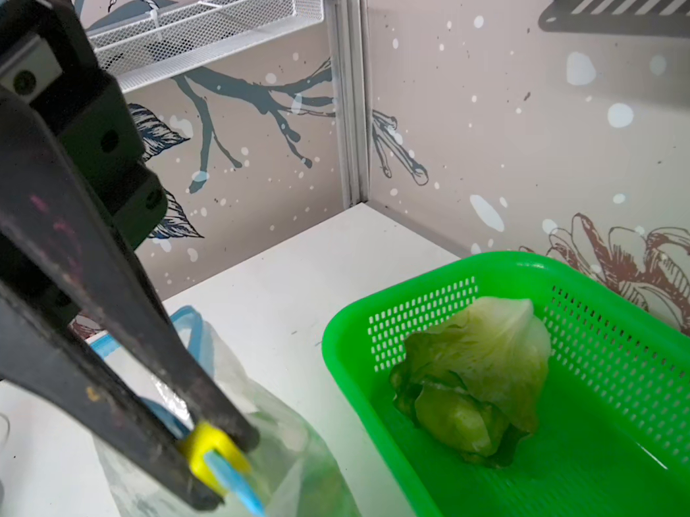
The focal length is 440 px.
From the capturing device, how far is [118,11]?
55.9 cm

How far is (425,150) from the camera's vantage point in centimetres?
77.0

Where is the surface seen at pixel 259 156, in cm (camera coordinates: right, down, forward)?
(-15.5, -16.7, 77.7)

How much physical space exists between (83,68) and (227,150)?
653 millimetres

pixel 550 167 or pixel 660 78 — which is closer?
pixel 660 78

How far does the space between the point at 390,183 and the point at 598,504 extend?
0.556m

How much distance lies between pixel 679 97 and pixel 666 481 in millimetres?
323

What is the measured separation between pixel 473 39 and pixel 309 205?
1.206 feet

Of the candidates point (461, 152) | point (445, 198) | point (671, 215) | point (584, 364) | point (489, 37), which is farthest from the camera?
point (445, 198)

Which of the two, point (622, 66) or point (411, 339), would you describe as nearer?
point (411, 339)

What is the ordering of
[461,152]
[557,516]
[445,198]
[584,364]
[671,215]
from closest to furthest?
[557,516] < [584,364] < [671,215] < [461,152] < [445,198]

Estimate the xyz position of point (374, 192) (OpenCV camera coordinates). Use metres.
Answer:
(0.046, -0.116, 0.905)

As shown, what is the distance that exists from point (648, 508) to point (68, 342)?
48.9cm

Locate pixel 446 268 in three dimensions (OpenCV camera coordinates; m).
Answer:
(0.104, 0.012, 0.539)

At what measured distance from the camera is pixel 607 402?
1.614 ft

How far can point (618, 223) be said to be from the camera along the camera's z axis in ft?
1.932

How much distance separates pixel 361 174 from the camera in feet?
2.951

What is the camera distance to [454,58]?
671 millimetres

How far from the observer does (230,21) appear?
609 mm

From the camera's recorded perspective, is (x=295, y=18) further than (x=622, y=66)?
Yes

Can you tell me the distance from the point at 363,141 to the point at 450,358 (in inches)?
20.53

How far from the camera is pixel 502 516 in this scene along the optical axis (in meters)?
0.419

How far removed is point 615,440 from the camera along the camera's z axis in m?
0.473
